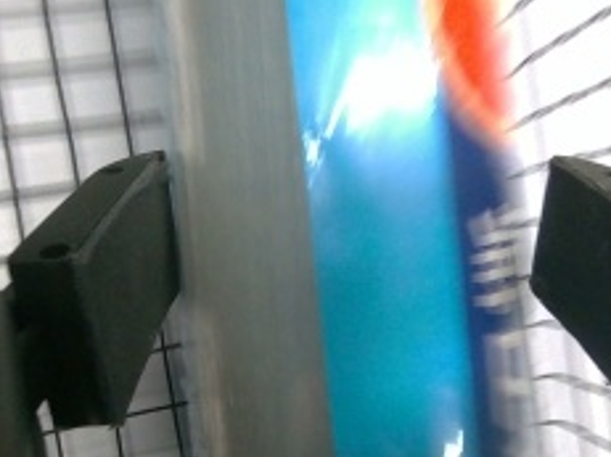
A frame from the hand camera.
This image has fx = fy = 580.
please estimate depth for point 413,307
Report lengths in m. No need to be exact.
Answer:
0.12 metres.
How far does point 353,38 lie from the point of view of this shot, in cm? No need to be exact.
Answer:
12 centimetres.
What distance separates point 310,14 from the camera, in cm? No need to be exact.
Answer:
12 centimetres.
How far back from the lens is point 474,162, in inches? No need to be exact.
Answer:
5 inches.
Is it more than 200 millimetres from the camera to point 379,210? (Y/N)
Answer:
N.
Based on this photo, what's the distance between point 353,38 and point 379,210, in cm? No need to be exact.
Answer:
4 centimetres.
